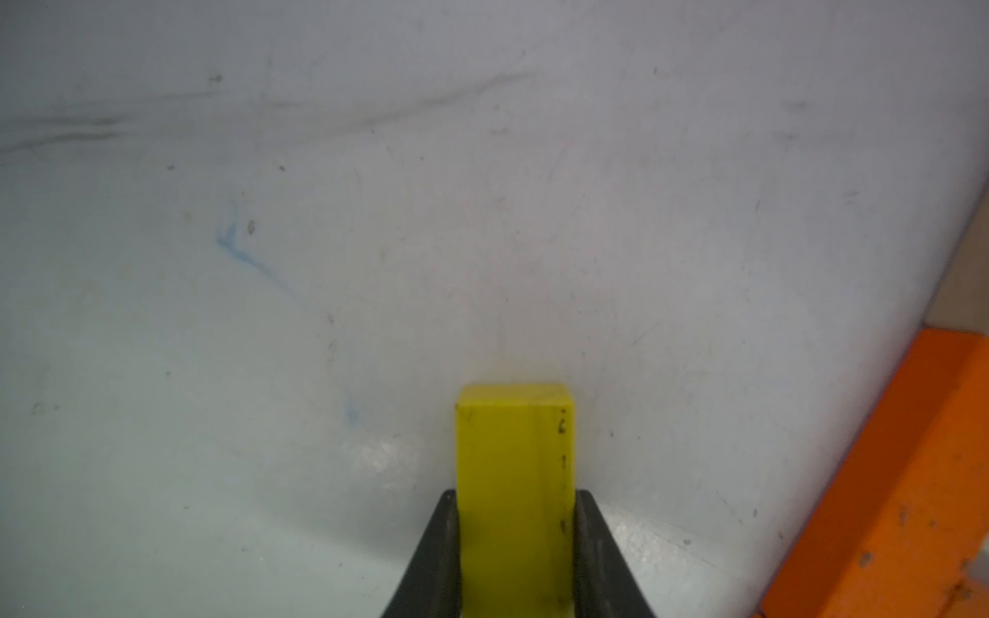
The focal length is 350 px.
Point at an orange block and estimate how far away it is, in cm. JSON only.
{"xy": [898, 526], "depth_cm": 8.6}
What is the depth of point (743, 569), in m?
0.099
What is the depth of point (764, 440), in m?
0.095
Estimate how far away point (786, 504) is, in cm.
9.7
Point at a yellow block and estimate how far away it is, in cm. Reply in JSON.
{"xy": [516, 487], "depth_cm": 8.0}
